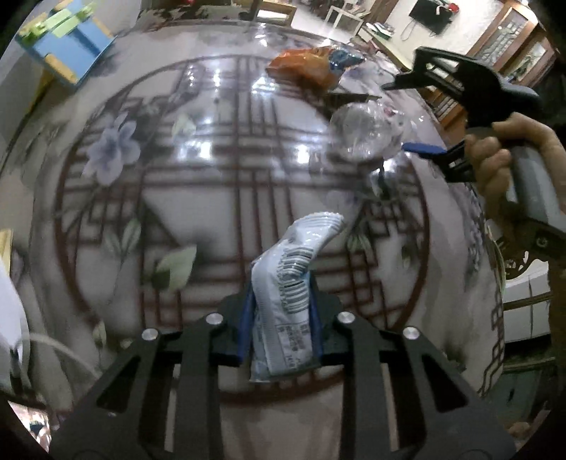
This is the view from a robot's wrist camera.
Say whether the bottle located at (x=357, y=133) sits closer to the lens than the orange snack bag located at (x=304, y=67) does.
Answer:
Yes
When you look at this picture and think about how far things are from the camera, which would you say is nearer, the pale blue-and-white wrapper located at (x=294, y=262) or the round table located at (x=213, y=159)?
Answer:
That's the pale blue-and-white wrapper.
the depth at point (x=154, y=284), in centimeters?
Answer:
Around 13 cm.
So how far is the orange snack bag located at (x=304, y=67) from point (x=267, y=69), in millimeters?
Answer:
approx 56 mm
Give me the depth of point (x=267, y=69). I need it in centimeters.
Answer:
Approximately 27 cm.
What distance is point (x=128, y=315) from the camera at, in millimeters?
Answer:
Depth: 119 mm.
